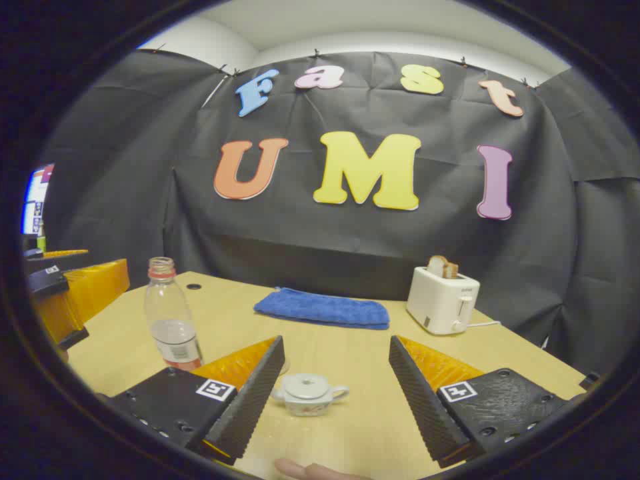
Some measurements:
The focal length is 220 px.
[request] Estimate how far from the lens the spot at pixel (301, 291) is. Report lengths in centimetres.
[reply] About 76.1 centimetres.
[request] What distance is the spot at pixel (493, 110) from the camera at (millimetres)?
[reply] About 509 millimetres.
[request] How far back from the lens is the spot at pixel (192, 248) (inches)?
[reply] About 33.2 inches.
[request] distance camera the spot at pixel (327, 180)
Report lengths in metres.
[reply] About 0.739 metres.
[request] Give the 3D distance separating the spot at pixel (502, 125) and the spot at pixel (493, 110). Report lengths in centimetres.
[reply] About 9.7 centimetres.
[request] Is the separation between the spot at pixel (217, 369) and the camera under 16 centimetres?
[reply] Yes.
